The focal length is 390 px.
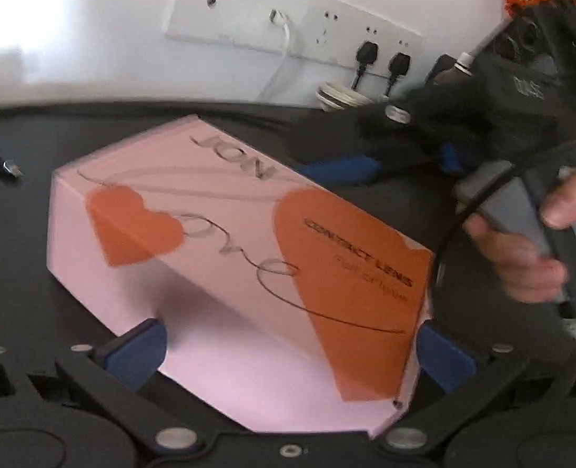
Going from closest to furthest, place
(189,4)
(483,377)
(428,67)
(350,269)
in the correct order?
(483,377)
(350,269)
(189,4)
(428,67)

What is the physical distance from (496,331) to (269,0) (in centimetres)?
40.2

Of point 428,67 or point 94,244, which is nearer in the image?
point 94,244

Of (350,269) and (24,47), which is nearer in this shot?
(350,269)

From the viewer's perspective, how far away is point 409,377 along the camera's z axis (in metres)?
0.14

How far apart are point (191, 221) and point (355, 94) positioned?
44.1cm

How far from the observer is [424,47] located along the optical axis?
0.58 meters

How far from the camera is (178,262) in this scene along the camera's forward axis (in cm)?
14.1

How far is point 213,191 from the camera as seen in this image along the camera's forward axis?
0.591 ft

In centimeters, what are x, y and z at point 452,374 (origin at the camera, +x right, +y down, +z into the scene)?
(4.8, 4.1, 10.3)

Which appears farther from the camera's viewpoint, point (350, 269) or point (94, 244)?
point (350, 269)

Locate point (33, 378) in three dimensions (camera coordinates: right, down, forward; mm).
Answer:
(-60, 34, 74)

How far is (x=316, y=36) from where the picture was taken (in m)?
0.46

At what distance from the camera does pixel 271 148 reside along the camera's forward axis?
376 mm

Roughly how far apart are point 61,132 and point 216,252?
0.714 feet

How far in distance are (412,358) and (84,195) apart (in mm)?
147

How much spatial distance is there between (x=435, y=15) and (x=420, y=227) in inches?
16.66

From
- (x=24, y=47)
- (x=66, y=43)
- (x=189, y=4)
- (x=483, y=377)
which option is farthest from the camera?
(x=189, y=4)

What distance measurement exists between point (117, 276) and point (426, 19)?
61.8 cm

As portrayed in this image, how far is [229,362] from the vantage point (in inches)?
5.58

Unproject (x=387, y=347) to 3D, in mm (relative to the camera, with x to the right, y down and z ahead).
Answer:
(38, 44, 143)

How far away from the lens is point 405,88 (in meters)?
0.62

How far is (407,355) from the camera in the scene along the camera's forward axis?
0.470ft
